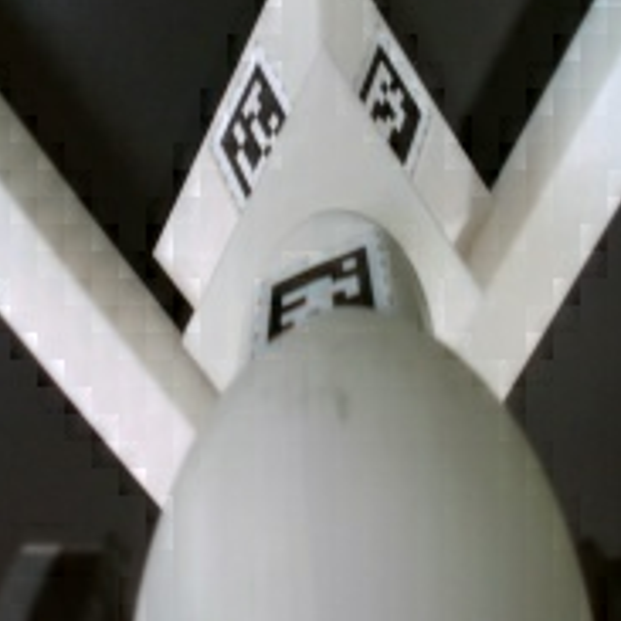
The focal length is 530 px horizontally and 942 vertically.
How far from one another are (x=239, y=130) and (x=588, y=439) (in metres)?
0.155

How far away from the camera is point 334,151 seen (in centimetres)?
13.0

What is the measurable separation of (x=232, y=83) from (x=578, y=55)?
11.6 cm

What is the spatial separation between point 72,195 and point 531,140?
0.523 feet

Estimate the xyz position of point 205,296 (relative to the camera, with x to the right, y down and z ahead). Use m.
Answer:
(-0.027, -0.002, 0.138)

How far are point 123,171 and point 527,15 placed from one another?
5.71 inches

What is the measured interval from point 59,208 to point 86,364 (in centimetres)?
3.0

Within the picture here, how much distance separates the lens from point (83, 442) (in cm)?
21.2

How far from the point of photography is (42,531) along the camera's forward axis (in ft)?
0.719

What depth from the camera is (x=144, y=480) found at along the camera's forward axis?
18.3 cm

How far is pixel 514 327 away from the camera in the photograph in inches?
6.86

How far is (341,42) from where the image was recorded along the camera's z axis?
16.9 centimetres

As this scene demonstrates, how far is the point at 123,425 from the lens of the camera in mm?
178

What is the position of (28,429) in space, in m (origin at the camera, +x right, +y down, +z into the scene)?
(-0.110, 0.026, 0.211)

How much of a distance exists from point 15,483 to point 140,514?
49mm

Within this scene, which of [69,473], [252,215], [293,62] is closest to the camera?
[252,215]

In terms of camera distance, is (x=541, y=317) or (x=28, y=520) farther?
(x=28, y=520)

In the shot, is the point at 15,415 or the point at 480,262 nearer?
the point at 480,262

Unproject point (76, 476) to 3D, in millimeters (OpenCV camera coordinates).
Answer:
(-93, 37, 215)

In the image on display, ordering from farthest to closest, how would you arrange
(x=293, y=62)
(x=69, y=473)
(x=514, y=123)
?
(x=69, y=473), (x=514, y=123), (x=293, y=62)

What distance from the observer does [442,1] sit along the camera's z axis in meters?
0.184

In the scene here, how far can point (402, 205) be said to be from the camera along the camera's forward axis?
0.438 feet

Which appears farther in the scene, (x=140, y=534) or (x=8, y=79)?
(x=140, y=534)
